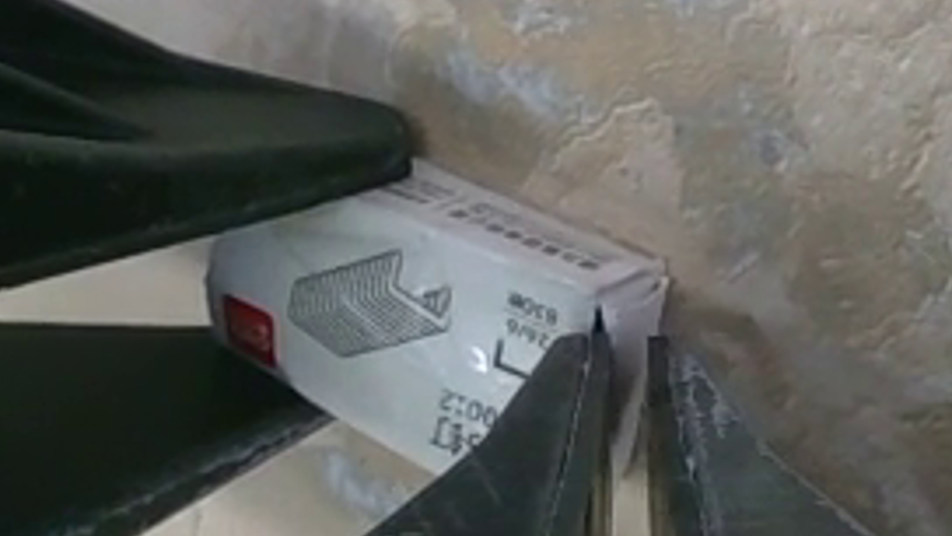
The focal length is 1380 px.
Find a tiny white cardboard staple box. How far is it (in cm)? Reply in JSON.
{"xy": [400, 303], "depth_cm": 15.9}
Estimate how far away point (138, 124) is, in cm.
14.7
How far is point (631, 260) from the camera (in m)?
0.16
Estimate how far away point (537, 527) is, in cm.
9.1
